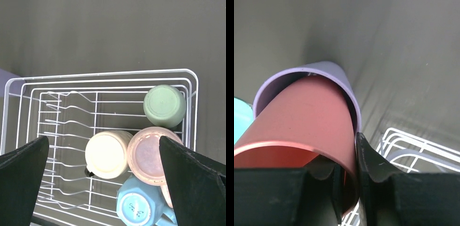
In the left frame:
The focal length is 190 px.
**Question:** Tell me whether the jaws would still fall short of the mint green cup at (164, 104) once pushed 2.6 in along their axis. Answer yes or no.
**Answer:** yes

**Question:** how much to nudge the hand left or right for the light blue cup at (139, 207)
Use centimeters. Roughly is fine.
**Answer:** 5 cm to the right

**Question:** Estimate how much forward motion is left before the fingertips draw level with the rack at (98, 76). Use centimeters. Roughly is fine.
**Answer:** 29 cm

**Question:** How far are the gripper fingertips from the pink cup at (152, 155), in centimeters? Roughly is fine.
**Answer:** 14 cm

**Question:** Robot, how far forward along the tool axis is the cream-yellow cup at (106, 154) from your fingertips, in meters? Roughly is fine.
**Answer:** 0.07 m

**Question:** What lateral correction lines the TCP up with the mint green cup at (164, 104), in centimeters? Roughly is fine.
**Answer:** 9 cm to the right

